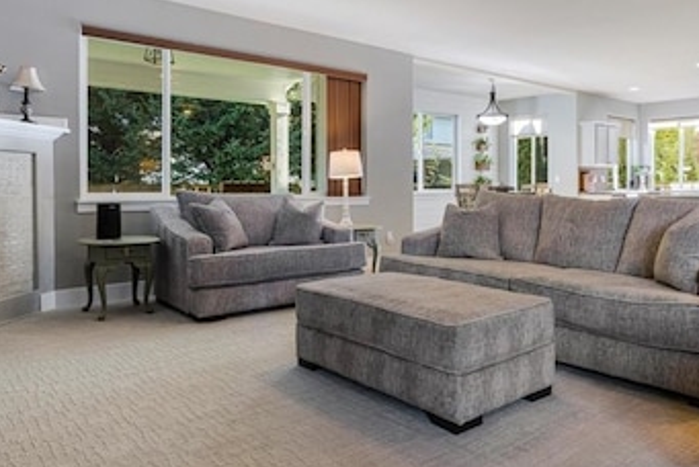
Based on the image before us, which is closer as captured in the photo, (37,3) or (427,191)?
(37,3)

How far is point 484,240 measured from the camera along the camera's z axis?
3.89 m

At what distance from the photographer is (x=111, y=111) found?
5.23m

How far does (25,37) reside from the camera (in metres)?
4.56

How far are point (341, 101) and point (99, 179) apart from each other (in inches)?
102

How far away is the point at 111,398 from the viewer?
2835mm

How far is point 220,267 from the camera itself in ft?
13.9

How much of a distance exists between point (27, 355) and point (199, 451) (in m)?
1.86

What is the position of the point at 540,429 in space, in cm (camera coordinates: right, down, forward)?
(78, 79, 228)

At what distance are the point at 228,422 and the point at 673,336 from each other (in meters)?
1.97

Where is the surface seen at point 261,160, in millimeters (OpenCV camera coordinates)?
(-949, -837, 6450)

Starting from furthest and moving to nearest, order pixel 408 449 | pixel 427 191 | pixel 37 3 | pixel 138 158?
pixel 427 191, pixel 138 158, pixel 37 3, pixel 408 449

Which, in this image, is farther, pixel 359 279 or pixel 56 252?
pixel 56 252

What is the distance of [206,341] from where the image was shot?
12.4 feet

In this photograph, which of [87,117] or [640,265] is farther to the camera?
[87,117]

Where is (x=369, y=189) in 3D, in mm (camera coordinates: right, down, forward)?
(273, -535, 6630)

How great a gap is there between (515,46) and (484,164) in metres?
3.87

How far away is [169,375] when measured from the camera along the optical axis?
313 centimetres

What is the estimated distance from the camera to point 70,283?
16.2ft

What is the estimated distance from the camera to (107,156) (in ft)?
17.1

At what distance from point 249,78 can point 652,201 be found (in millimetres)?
4462

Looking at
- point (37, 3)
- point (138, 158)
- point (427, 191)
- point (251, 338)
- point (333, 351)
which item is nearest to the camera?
point (333, 351)

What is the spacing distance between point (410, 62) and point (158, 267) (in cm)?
385
